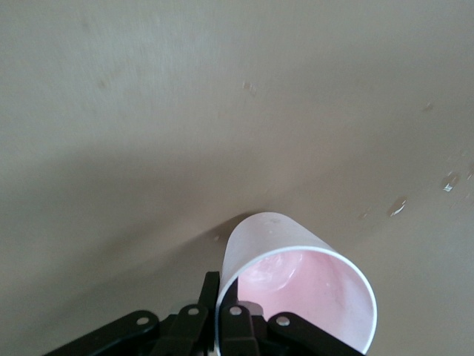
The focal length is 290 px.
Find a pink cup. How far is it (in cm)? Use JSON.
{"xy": [286, 270], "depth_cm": 21.9}
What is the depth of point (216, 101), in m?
0.194
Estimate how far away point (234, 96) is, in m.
0.198
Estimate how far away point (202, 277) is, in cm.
21.5
